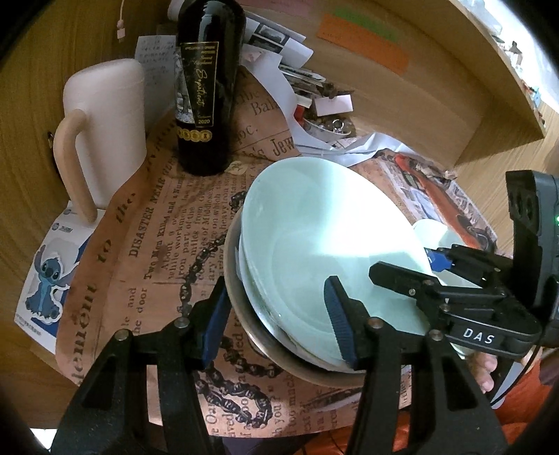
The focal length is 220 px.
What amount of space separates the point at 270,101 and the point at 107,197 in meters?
0.225

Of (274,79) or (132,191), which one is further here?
(274,79)

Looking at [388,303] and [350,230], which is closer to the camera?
[388,303]

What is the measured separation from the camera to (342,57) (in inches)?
12.41

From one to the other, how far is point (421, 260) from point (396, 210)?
4.8 centimetres

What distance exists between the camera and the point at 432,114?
0.384 m

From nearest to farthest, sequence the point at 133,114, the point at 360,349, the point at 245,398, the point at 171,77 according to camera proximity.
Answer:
the point at 360,349 → the point at 245,398 → the point at 133,114 → the point at 171,77

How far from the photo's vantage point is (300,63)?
9.50 inches

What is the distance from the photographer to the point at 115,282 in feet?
0.442

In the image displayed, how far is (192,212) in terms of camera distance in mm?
203

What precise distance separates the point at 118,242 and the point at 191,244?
2.85 inches

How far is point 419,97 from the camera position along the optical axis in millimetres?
357

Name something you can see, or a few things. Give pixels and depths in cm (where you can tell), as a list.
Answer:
- pale green bowl (324, 238): 17.3 cm
- pink mug (104, 122)
- dark wine bottle (206, 87): 16.9 cm
- pale green plate (440, 234): 23.8 cm
- grey-brown bowl (244, 315): 9.0 cm

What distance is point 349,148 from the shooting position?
361 millimetres

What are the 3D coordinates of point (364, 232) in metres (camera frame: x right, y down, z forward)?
(0.074, 0.005, 0.175)

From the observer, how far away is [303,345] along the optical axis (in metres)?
0.079

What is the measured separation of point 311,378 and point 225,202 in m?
0.182

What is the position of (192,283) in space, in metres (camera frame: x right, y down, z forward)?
(-0.065, 0.044, 0.151)
